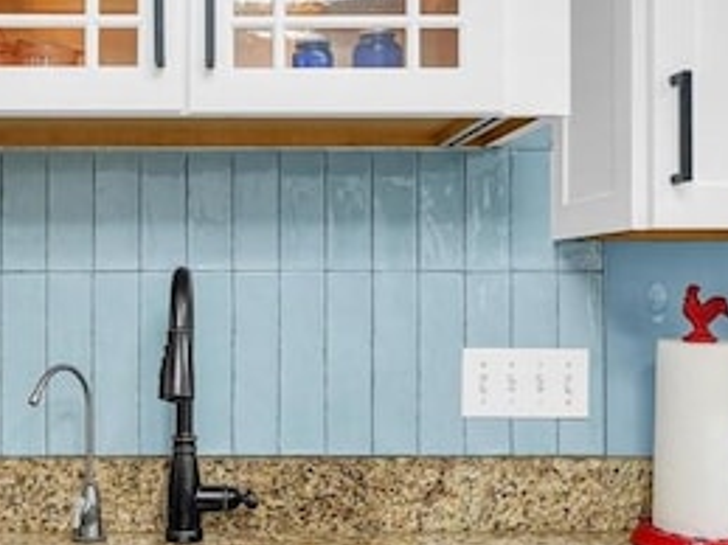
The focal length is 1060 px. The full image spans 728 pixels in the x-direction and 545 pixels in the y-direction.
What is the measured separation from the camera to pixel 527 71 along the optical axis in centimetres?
145

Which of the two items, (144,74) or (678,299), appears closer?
(144,74)

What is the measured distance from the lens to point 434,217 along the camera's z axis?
1.79 metres

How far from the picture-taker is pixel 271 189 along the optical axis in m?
1.74

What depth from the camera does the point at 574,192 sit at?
1730 millimetres

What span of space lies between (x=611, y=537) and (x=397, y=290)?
508 mm

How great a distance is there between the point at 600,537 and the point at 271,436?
0.54 meters

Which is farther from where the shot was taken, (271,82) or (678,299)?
(678,299)

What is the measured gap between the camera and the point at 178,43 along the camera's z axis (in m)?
1.37

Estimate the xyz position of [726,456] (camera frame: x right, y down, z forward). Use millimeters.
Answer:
(504, 261, 1627)

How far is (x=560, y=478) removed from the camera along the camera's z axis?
71.0 inches

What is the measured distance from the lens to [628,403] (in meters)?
1.84

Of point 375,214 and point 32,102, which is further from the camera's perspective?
point 375,214

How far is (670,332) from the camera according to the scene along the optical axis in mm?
1864

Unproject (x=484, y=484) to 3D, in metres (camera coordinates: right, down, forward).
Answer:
(0.19, 0.34, 1.78)

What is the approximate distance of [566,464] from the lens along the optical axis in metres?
1.81

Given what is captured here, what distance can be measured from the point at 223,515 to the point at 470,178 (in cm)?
68

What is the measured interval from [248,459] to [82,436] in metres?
0.27

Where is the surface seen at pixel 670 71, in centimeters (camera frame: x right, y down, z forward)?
(40, -27, 152)

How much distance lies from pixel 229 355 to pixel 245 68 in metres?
0.53

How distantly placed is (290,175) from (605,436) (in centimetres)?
67
